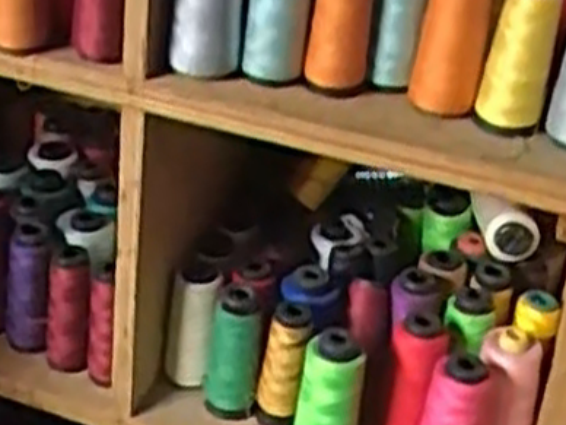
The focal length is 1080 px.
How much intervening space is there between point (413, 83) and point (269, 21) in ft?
0.354

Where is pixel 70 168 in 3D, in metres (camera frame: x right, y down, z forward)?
(-0.205, -0.042, 1.037)

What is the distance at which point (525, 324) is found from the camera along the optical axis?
0.906 m

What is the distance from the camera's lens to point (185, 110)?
74.8 cm

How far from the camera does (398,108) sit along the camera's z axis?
758 mm

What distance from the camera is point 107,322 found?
0.902 metres

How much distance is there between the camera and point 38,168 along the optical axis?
1.032 metres

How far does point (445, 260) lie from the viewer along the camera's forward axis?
3.134 feet

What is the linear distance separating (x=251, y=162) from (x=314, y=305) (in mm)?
137

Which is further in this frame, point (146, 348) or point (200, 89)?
point (146, 348)

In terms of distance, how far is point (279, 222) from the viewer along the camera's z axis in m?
0.974

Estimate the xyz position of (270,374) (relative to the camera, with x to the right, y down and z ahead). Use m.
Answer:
(-0.010, 0.132, 0.895)

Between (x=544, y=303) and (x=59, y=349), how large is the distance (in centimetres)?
41.7

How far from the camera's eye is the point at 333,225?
0.969m

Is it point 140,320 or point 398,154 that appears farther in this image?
point 140,320

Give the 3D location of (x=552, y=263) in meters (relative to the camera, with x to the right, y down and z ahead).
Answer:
(0.237, 0.044, 0.971)

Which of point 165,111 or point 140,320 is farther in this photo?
point 140,320

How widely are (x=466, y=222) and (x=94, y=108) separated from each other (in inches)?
15.45

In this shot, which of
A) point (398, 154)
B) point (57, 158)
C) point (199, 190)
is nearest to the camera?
point (398, 154)

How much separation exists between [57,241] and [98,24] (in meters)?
0.271

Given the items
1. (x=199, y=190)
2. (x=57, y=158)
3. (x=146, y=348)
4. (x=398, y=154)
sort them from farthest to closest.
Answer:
(x=57, y=158) → (x=146, y=348) → (x=199, y=190) → (x=398, y=154)

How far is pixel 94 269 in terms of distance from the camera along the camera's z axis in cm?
88.2

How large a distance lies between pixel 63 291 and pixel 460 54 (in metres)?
0.387
